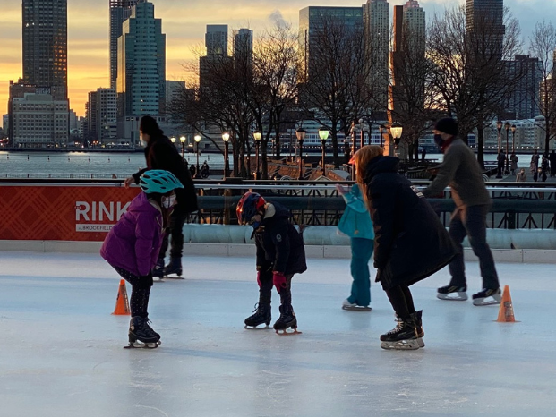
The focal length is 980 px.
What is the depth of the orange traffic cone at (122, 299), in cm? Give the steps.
Endpoints: (121, 279), (120, 315)
Physical span ≈ 32.9 cm
Span in the image = √((121 - 120)² + (315 - 279)²) = 36 px
Depth = focal length · physical span / span in the image = 980 · 32.9 / 36 = 895.6 cm
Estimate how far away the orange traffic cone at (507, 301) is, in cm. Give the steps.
Endpoints: (504, 285), (511, 322)
Physical span ≈ 33.7 cm
Span in the image = √((511 - 504)² + (322 - 285)²) = 38 px
Depth = focal length · physical span / span in the image = 980 · 33.7 / 38 = 869.1 cm
